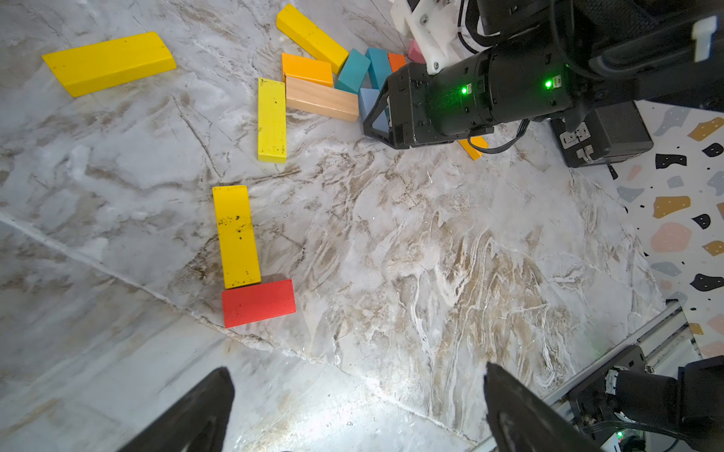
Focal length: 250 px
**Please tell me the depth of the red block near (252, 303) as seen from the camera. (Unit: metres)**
about 0.223 metres

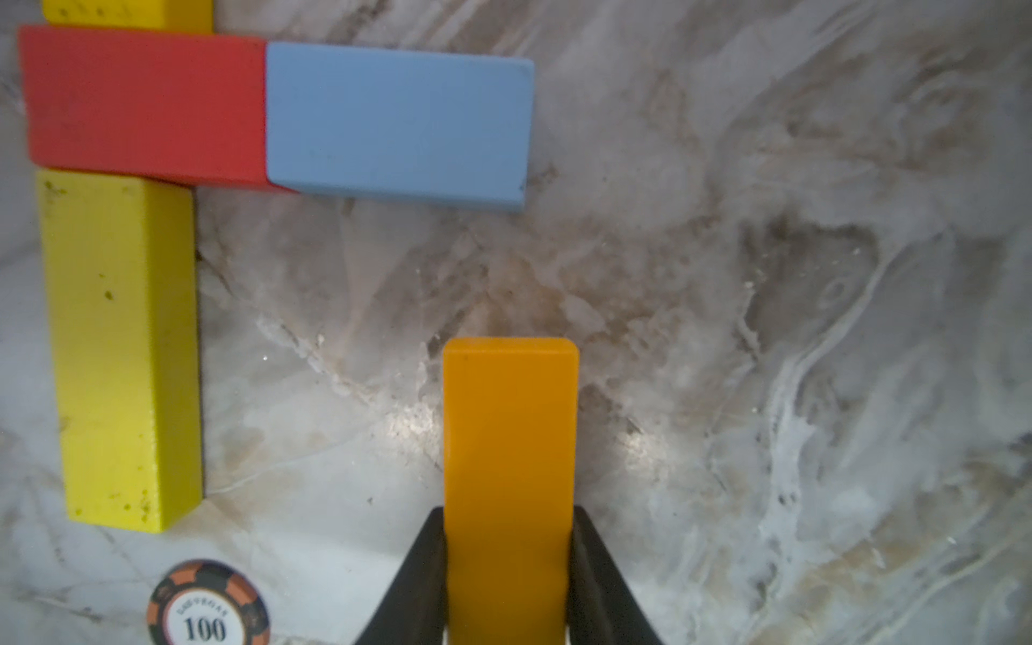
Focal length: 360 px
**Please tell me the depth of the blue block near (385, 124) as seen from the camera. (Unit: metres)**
about 0.080 metres

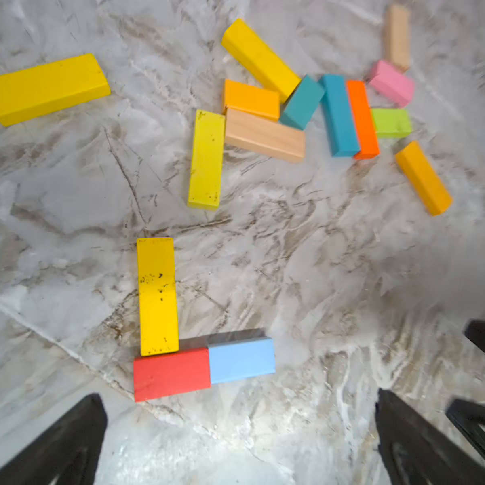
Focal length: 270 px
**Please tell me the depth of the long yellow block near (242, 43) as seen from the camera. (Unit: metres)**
about 0.289 metres

